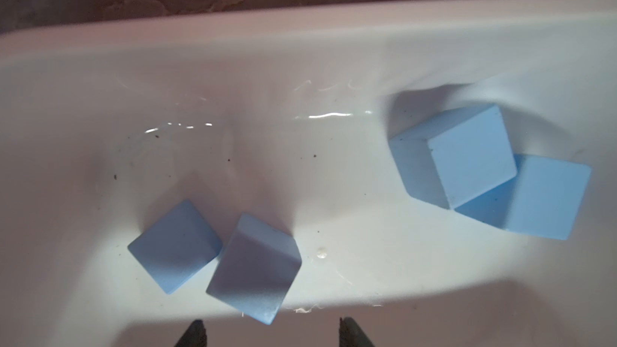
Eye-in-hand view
(1) After mirroring the image top-to-bottom, is the blue cube at (452, 154) on the left or right side?
Solution: right
(2) If the gripper and the blue cube at (452, 154) were listed in the camera's left-to-right order, would the blue cube at (452, 154) come last?
Solution: yes
